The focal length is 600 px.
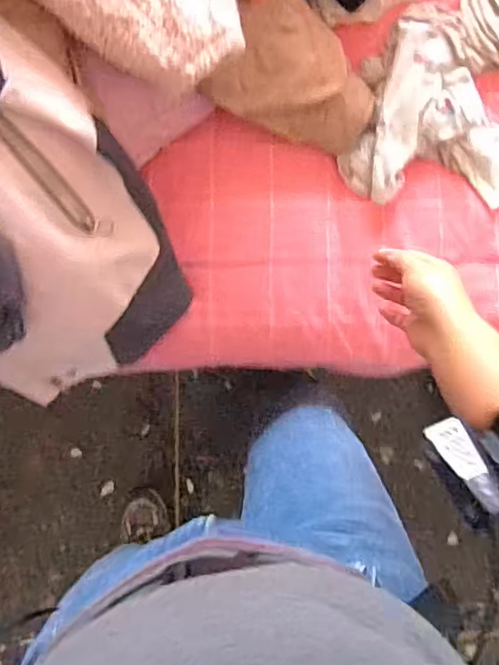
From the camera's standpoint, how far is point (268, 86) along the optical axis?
0.633 meters

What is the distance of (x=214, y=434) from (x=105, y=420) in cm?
21.3

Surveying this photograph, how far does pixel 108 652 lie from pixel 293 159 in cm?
53.4

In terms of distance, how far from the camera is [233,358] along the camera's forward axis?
0.711 m

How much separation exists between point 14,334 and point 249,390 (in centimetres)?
68.6

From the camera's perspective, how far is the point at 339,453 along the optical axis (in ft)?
2.141

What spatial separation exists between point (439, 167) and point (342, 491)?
1.257 feet

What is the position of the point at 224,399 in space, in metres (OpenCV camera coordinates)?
(-0.048, 0.126, 1.223)

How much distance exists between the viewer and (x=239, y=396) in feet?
3.992

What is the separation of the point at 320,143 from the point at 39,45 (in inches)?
12.20

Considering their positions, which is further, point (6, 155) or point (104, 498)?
point (104, 498)

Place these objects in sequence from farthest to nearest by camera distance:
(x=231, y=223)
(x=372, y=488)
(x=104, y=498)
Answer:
(x=104, y=498) → (x=231, y=223) → (x=372, y=488)

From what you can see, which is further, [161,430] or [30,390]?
[161,430]

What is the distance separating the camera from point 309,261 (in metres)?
0.700

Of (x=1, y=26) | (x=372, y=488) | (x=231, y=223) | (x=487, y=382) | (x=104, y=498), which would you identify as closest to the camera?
(x=487, y=382)

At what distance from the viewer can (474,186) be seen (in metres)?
0.691

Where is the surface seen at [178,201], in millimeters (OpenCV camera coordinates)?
(-81, -152, 681)

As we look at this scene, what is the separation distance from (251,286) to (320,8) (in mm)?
340

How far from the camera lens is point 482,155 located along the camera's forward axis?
688 millimetres

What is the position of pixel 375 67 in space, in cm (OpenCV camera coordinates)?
(15.1, -31.7, 67.9)

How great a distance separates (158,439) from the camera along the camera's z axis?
1229 mm

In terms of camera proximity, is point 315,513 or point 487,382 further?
point 315,513

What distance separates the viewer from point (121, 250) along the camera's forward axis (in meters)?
0.604
